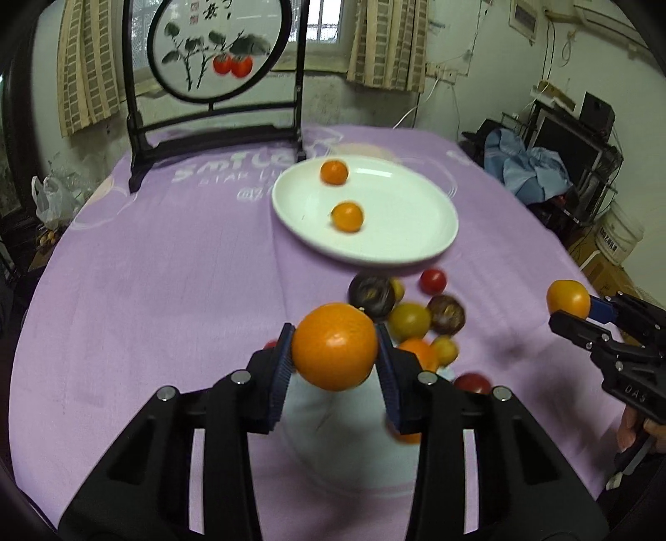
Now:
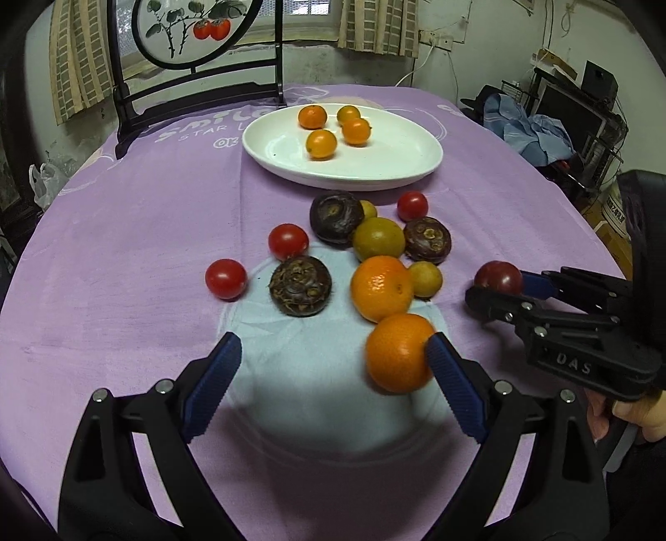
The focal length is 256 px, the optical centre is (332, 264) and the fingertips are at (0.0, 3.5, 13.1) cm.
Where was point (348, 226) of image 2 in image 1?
[384, 308]
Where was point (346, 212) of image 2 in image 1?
[382, 296]
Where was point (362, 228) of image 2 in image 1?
[397, 312]
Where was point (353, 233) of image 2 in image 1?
[389, 315]
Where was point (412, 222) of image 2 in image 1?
[435, 300]
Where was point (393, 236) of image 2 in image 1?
[423, 318]
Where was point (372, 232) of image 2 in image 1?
[406, 317]
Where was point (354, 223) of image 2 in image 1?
[389, 305]
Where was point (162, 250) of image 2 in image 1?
[204, 318]
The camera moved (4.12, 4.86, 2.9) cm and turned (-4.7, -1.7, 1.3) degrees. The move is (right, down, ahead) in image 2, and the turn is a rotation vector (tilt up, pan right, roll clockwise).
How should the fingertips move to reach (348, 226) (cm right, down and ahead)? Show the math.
In image 1: (384, 308)
Lens distortion: small
With the camera's turn undone = (384, 308) rotated by (4.7, 1.7, -1.3) degrees = (392, 286)
Shift in y = 286 - 226 = 60 px
Pixels from centre = 286 - 264 = 22 px
Depth = (focal length * move down - pixels from centre * move ahead) / shift = (256 * 4.86 - 22 * 2.9) / 60 = (1244.16 - 63.8) / 60 = 1180.36 / 60 = 19.7 cm
Right of the camera = (x - centre x) * depth / focal length = (348 - 332) * 19.7 / 256 = 1.2 cm
Down from the camera = (y - centre y) * depth / focal length = (226 - 264) * 19.7 / 256 = -2.9 cm
From the fingertips = (right, down, depth) - fingertips = (1.2, -2.9, 19.7) - (0.0, 3.5, 13.1) = (1.2, -6.4, 6.6) cm
Between the fingers? no
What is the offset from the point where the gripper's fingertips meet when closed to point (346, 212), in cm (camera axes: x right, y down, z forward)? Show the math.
In image 1: (382, 296)
Lens distortion: small
With the camera's turn undone = (382, 296) rotated by (4.7, 1.7, -1.3) degrees = (390, 274)
Shift in y = 274 - 212 = 62 px
Pixels from centre = 274 - 264 = 10 px
Depth = (focal length * move down - pixels from centre * move ahead) / shift = (256 * 4.86 - 10 * 2.9) / 62 = (1244.16 - 29) / 62 = 1215.16 / 62 = 19.6 cm
Right of the camera = (x - centre x) * depth / focal length = (346 - 332) * 19.6 / 256 = 1.1 cm
Down from the camera = (y - centre y) * depth / focal length = (212 - 264) * 19.6 / 256 = -4.0 cm
From the fingertips = (right, down, depth) - fingertips = (1.1, -4.0, 19.6) - (0.0, 3.5, 13.1) = (1.1, -7.5, 6.5) cm
Between the fingers? no
